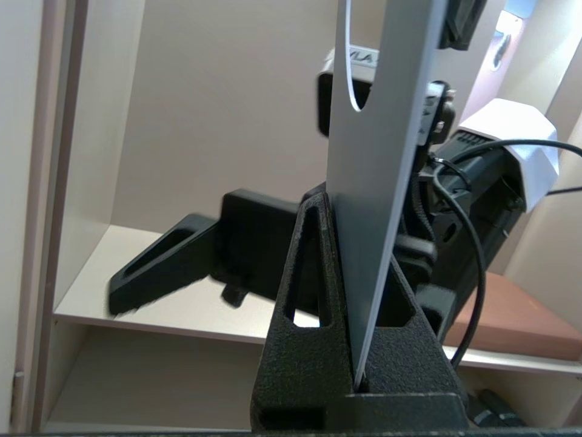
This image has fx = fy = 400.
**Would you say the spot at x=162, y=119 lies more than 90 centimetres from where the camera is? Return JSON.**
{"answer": true}

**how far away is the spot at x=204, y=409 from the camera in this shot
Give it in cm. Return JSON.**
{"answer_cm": 103.2}

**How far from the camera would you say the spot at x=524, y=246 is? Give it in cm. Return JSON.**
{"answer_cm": 136.5}

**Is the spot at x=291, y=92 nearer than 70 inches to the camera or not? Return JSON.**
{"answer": true}

